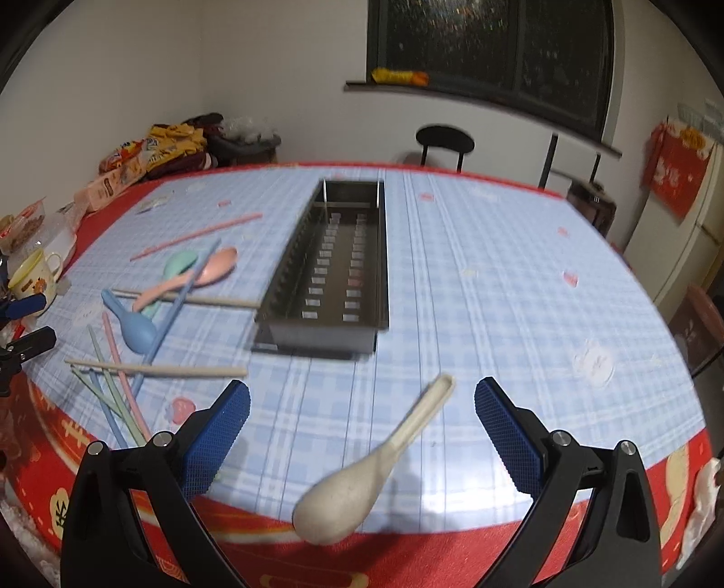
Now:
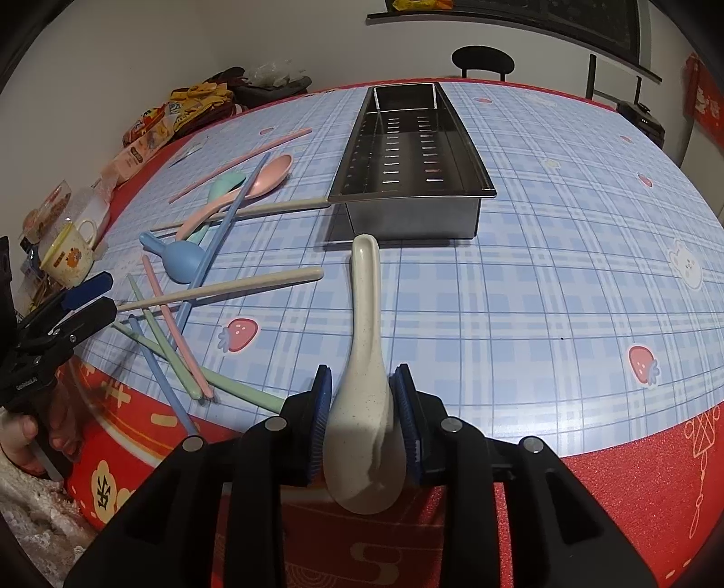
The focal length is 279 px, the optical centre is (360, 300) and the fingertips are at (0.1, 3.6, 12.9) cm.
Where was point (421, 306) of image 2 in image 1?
[319, 411]
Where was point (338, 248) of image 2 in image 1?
[262, 352]
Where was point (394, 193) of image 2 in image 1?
[314, 308]
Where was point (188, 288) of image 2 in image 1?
[141, 361]
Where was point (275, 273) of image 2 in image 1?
[211, 367]
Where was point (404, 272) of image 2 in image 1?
[310, 381]
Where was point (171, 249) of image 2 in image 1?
[129, 318]
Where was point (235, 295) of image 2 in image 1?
[179, 377]
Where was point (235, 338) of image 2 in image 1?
[178, 413]
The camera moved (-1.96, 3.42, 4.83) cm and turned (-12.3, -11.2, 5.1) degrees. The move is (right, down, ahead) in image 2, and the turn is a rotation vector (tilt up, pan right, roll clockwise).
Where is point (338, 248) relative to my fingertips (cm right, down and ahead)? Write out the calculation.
In image 1: (262, 352)
Lens distortion: too large to triangulate
Depth by eye: about 18.7 cm
Right of the camera = (x - centre x) * depth / focal length = (338 - 360) * 18.7 / 279 = -1.5 cm
Down from the camera = (y - centre y) * depth / focal length = (248 - 300) * 18.7 / 279 = -3.5 cm
From the fingertips = (right, down, depth) - fingertips = (-1.5, -3.5, 18.7) - (0.1, 3.6, 12.9) = (-1.6, -7.1, 5.8) cm
Between the fingers? no
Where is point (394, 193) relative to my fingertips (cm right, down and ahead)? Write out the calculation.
In image 1: (314, 308)
Lens distortion: too large to triangulate
Depth by eye: about 14.8 cm
Right of the camera: about 2.0 cm
Down from the camera: about -6.1 cm
From the fingertips = (right, down, depth) - fingertips = (2.0, -6.1, 14.8) - (0.1, 3.6, 12.9) = (1.9, -9.7, 1.9) cm
Between the fingers? no
